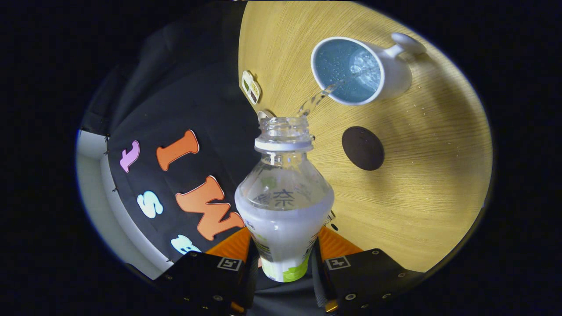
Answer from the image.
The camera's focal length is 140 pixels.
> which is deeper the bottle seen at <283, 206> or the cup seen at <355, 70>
cup
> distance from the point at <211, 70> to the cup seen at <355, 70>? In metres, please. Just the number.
0.957
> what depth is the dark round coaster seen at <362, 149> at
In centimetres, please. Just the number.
28.2
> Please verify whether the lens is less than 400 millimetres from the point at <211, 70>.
No.
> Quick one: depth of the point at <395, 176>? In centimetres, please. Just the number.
23.8
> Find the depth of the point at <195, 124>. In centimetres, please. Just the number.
65.8
